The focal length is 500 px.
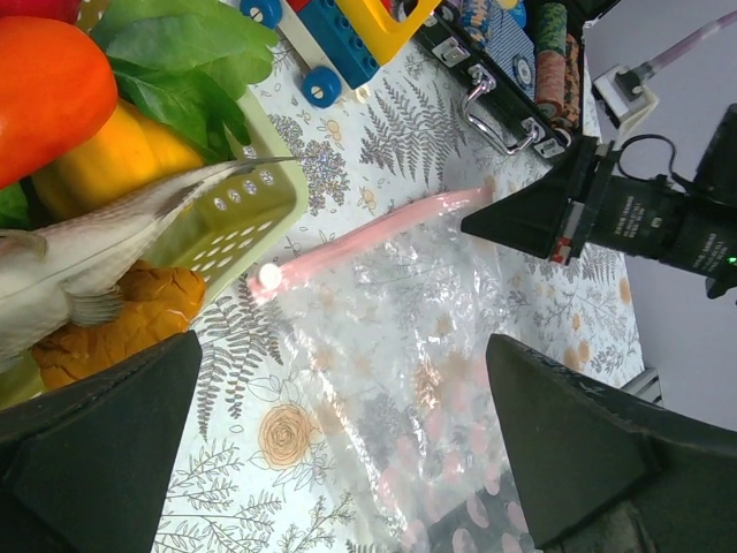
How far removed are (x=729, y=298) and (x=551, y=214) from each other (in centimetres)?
47.4

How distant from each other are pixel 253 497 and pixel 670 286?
712 mm

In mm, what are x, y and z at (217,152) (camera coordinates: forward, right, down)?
(240, -75, -61)

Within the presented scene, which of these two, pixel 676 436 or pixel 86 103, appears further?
pixel 86 103

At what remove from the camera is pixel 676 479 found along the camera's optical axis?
0.212 feet

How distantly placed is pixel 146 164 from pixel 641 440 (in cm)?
19.6

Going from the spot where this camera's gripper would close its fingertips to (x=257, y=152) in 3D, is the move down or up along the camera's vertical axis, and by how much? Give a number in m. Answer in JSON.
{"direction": "up", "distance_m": 0.081}

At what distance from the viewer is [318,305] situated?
13.74 inches

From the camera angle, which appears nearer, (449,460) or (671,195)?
(671,195)

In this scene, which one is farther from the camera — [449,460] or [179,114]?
[449,460]

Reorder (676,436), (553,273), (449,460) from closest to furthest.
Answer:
(676,436)
(449,460)
(553,273)

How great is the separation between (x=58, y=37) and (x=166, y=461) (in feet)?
0.468

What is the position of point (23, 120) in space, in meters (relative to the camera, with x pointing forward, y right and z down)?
(0.149, -0.108, -0.049)

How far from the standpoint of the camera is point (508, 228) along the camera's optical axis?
0.431 metres

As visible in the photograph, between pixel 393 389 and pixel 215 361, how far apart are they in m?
0.152

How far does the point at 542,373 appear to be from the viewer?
0.109 metres

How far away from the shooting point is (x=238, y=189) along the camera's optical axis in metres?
0.263

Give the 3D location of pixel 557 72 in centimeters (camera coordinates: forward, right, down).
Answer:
(57.7, 21.7, -23.5)

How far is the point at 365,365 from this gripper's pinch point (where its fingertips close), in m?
0.227

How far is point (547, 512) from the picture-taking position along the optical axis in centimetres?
10.5

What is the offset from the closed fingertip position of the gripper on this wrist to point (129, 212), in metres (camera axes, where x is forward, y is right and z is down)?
(0.023, -0.076, -0.043)

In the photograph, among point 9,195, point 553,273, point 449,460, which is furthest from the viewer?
point 553,273

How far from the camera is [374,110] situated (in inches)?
16.41

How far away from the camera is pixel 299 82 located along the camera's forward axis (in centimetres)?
36.5

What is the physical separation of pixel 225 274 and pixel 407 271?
0.750 ft

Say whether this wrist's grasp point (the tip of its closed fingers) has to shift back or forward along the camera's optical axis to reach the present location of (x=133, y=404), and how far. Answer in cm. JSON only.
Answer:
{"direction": "back", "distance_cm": 4.7}

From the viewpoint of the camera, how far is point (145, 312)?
16.8 centimetres
